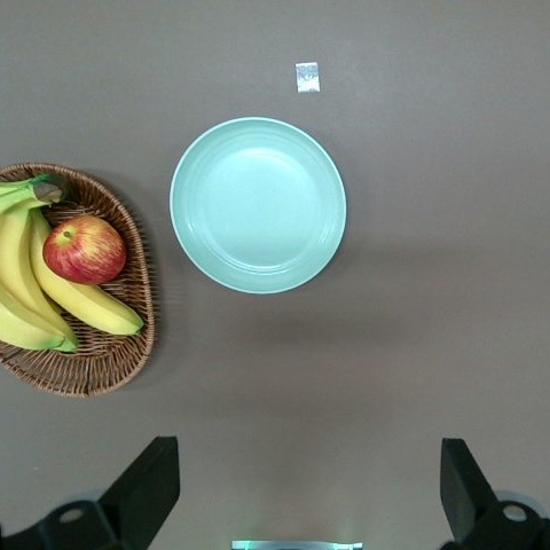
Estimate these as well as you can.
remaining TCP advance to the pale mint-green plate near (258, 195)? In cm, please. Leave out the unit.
36

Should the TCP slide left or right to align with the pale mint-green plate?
left

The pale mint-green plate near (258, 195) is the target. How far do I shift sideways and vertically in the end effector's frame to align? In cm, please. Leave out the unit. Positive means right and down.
(-8, -13)

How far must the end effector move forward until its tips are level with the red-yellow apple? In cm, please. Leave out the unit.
30

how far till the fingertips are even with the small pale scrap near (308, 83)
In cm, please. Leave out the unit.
35

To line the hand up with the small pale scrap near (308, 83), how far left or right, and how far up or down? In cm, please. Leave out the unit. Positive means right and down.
(-2, -25)

